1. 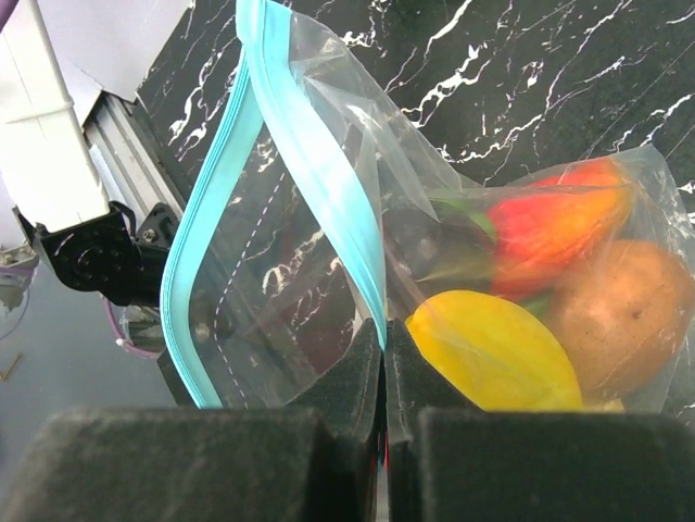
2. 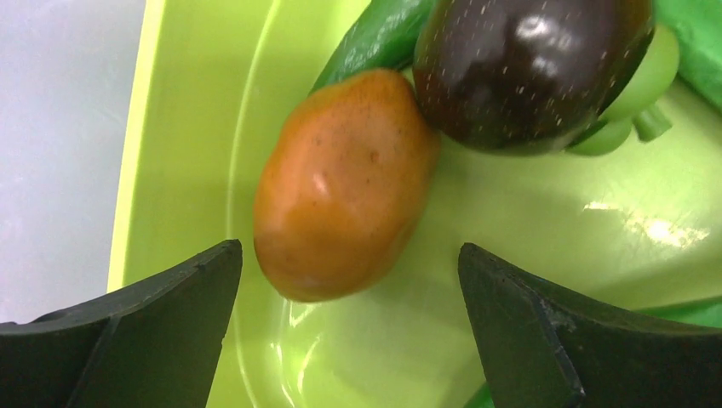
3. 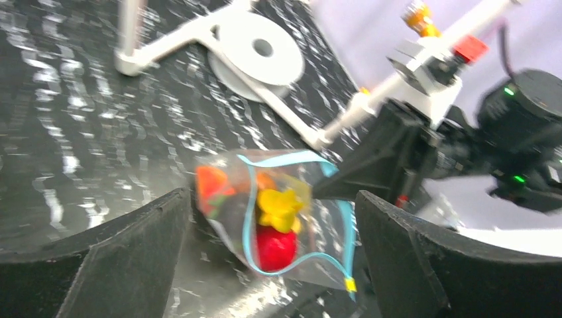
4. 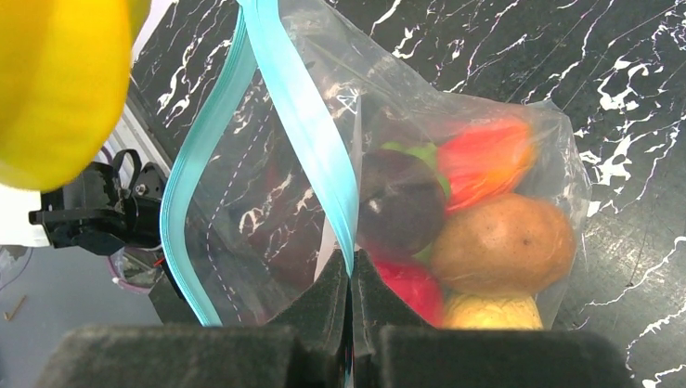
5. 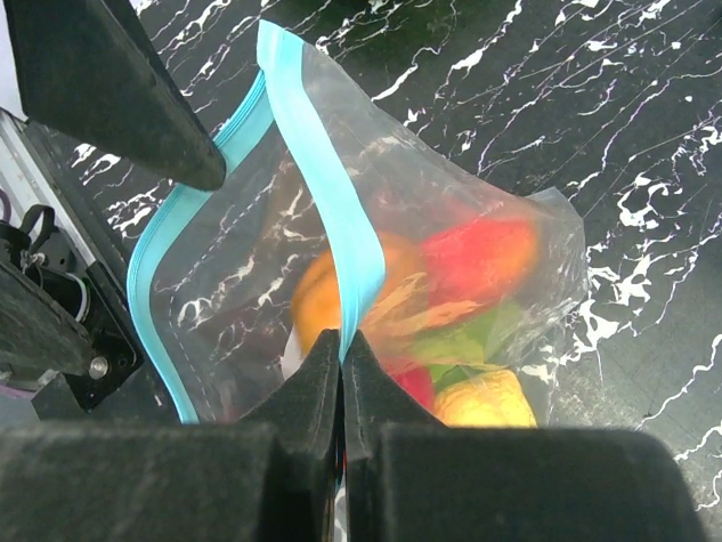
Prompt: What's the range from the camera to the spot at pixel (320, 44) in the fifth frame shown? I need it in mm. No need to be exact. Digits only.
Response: 486

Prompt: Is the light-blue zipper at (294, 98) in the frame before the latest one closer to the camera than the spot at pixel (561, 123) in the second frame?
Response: no

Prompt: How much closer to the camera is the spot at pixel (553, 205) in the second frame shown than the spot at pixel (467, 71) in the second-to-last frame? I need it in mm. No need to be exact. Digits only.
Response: 221

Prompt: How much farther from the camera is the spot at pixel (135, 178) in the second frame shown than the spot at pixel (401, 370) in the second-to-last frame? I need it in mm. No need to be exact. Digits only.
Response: 96

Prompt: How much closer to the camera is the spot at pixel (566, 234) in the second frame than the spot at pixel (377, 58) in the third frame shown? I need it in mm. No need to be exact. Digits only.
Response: 714

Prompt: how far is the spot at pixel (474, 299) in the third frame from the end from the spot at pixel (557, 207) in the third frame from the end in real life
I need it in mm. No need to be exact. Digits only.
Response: 323

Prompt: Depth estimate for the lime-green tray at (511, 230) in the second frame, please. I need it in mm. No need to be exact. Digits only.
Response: 145

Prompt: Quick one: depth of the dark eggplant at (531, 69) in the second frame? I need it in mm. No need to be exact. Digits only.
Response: 90

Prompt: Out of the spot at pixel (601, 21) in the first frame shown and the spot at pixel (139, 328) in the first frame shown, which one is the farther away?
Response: spot at pixel (139, 328) in the first frame shown

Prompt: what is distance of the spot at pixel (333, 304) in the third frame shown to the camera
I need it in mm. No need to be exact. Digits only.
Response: 518

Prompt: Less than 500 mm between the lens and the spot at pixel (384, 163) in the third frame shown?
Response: yes

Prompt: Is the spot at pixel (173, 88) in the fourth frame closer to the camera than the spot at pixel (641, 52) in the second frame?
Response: no

